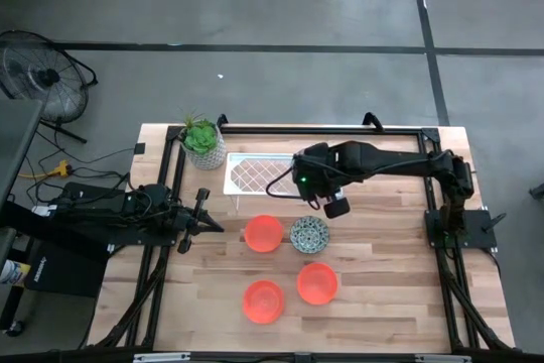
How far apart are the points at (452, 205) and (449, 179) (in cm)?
17.0
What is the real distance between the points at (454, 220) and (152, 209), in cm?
80.3
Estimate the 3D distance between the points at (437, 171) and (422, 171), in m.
0.029
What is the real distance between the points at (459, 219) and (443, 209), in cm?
5.2
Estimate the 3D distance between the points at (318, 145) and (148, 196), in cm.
43.9
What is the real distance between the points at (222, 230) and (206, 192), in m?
0.115
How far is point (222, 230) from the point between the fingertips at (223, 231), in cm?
0.7
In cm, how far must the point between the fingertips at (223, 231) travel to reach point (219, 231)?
1.2
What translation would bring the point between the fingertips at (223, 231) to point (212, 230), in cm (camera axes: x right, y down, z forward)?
-2.8, -0.4, -1.1
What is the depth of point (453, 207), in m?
0.814
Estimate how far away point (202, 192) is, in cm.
85.3
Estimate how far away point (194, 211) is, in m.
0.876
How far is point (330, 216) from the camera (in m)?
0.800
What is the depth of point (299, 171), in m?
0.684
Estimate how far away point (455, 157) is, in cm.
70.0
